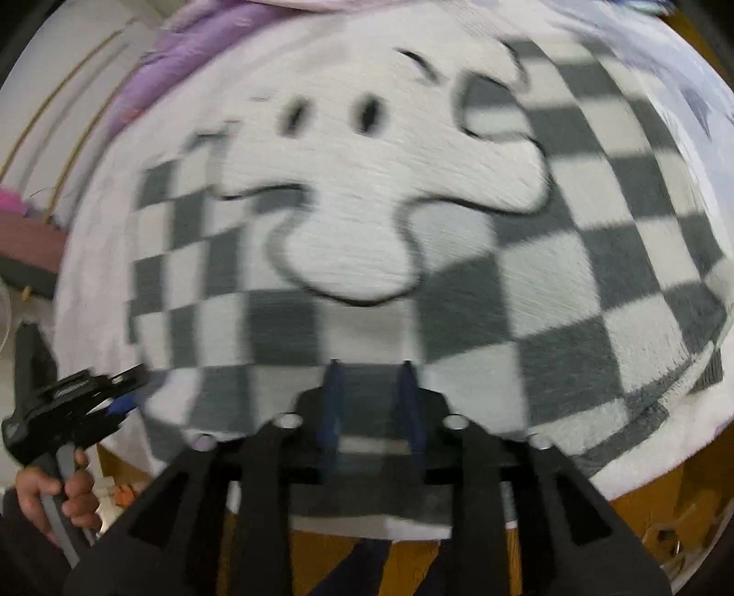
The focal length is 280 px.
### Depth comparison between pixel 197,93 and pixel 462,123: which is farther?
Pixel 197,93

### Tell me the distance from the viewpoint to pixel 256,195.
18.5 cm

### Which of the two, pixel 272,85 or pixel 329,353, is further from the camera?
Pixel 272,85

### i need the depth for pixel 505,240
12.9 cm

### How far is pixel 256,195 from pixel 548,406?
22.3 cm

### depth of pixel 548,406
10.6 cm

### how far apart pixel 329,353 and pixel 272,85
30.1 cm

